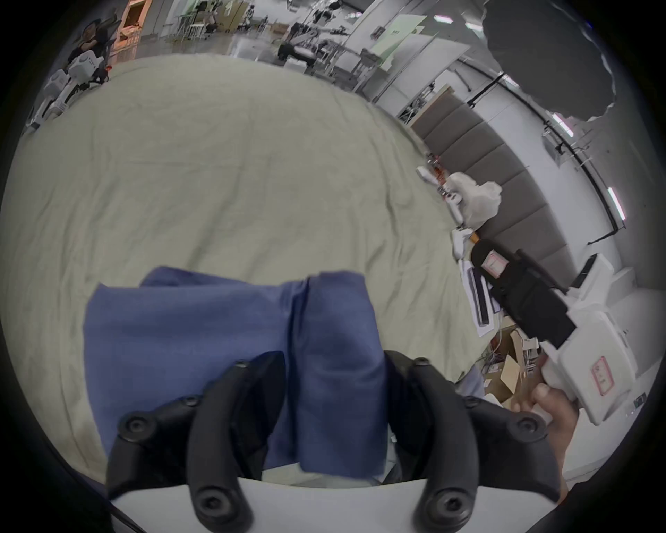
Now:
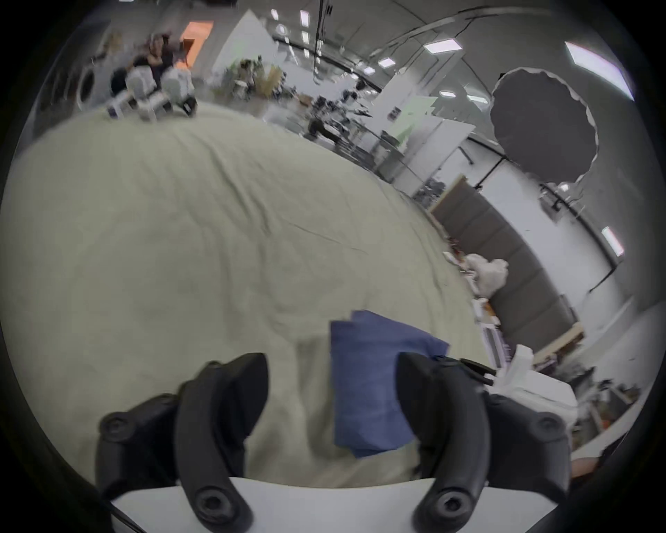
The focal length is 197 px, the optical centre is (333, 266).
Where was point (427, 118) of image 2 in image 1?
[415, 37]
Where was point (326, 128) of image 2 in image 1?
[297, 51]
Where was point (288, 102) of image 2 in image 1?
[259, 33]
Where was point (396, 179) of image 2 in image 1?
[380, 98]
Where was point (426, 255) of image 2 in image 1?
[380, 165]
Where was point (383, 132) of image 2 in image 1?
[364, 50]
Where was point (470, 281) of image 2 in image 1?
[453, 206]
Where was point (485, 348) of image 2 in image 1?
[468, 295]
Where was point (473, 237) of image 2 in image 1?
[460, 156]
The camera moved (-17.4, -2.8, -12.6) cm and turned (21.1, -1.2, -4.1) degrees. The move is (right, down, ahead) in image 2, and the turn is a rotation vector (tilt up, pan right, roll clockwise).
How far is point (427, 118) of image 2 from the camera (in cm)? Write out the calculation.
In image 1: (415, 37)
Lens distortion: too large to triangulate
Depth by eye ≈ 290.5 cm
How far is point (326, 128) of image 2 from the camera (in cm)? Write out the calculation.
In image 1: (297, 51)
Lens distortion: too large to triangulate
Depth by eye ≈ 315.5 cm
